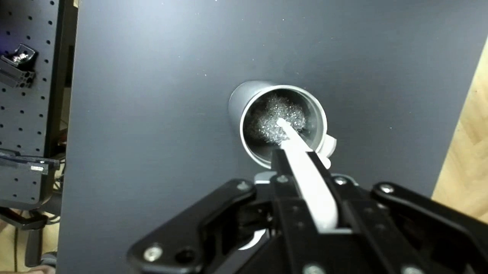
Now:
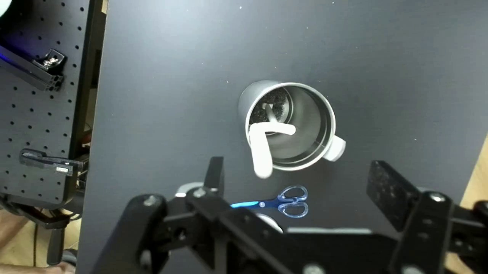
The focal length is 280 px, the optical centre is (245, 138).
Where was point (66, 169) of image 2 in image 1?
[41, 168]
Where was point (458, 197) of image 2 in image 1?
[432, 183]
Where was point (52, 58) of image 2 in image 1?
[22, 54]
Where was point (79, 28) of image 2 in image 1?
[50, 22]
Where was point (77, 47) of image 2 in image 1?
[48, 42]
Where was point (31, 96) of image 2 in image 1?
[2, 94]
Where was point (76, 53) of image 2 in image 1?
[48, 48]
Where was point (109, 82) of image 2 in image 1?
[84, 78]
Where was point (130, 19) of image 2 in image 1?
[103, 13]
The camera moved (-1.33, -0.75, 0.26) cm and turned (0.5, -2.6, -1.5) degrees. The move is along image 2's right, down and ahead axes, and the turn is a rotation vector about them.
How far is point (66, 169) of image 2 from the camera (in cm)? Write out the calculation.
In image 1: (41, 168)
Lens distortion: small
Corrected for the turn = (41, 168) rotated by (-0.5, 2.6, 1.5) degrees = (59, 164)
Disparity in x = 59 - 66 = -7 px, too small to triangulate
Depth by eye ≈ 45.8 cm
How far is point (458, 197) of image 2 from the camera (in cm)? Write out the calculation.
In image 1: (432, 183)
Lens distortion: small
Corrected for the turn = (432, 183) rotated by (-0.5, 2.6, 1.5) degrees = (450, 192)
Disparity in x = 450 - 458 = -8 px, too small to triangulate
Depth by eye ≈ 53.1 cm
